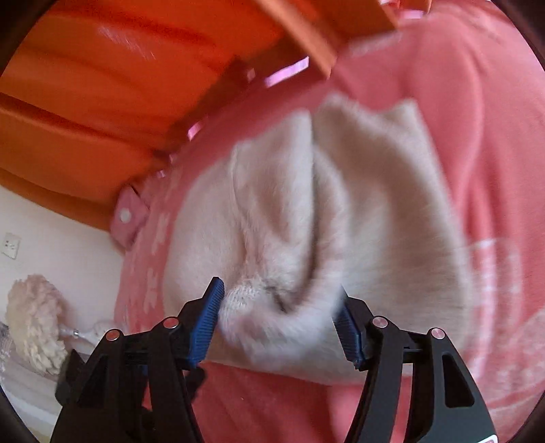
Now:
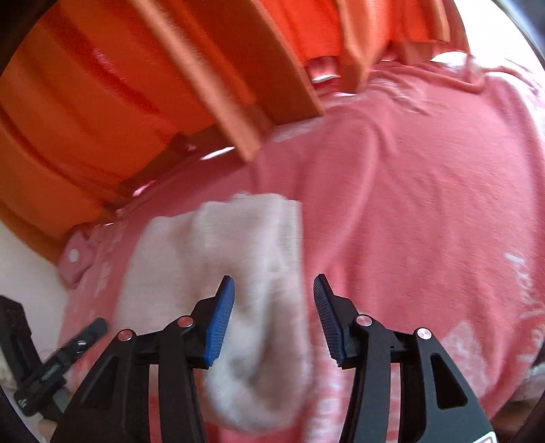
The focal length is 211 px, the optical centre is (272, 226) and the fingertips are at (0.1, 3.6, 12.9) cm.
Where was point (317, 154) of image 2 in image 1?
[412, 64]
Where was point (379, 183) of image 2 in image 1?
[489, 101]
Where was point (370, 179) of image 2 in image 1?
[479, 94]
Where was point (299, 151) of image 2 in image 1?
[387, 62]
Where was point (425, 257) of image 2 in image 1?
out of view
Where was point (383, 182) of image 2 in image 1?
[492, 100]
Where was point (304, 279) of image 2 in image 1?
[450, 195]
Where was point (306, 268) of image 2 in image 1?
[449, 180]
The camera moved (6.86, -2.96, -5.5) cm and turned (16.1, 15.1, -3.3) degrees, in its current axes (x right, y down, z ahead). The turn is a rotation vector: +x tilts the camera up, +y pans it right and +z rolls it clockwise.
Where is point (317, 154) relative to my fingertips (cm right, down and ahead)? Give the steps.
Match in image 1: (412, 64)
Lens distortion: too large to triangulate
Depth ≈ 31.6 cm
Right of the camera ≈ 7.2 cm
Down from the camera ≈ -11.6 cm
From the fingertips = (right, down, depth) − fingertips = (7.2, -11.6, 31.6) − (0.1, 3.6, 12.9) = (7.1, -15.2, 18.7) cm
Between the fingers? no
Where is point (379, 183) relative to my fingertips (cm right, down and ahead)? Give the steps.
Match in image 1: (489, 101)
Lens distortion: too large to triangulate
Depth ≈ 23.8 cm
Right of the camera ≈ 13.6 cm
Down from the camera ≈ -5.4 cm
From the fingertips = (right, down, depth) − fingertips = (13.6, -5.4, 23.8) − (0.1, 3.6, 12.9) = (13.5, -9.0, 10.9) cm
Between the fingers? no
